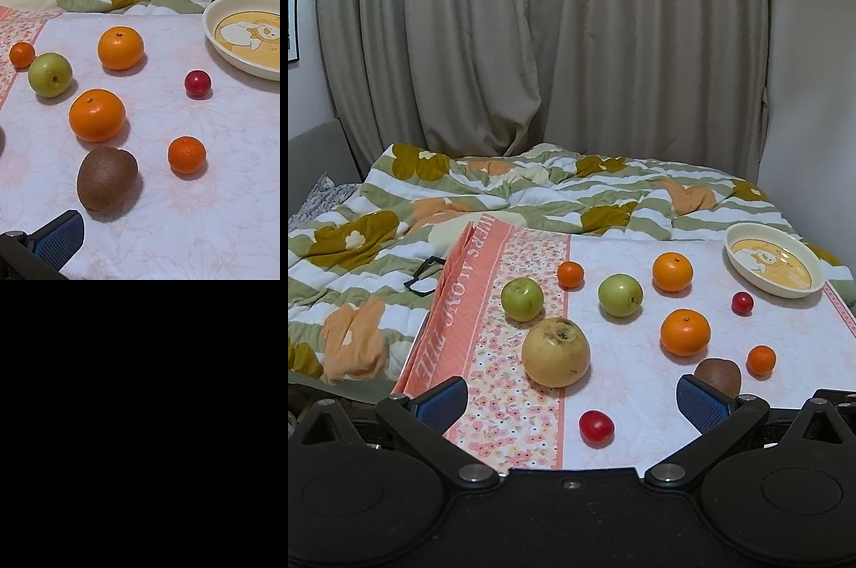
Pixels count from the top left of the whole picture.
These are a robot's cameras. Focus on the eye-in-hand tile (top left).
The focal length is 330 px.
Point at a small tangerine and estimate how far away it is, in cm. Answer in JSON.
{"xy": [186, 155], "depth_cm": 30.4}
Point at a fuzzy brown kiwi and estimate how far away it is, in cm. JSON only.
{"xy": [107, 179], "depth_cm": 27.2}
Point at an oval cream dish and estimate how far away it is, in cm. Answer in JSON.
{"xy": [271, 69], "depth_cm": 36.8}
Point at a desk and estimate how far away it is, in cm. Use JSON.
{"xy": [269, 138], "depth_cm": 35.1}
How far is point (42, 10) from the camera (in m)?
0.808
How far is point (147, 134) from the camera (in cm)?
34.8
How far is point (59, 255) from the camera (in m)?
0.106
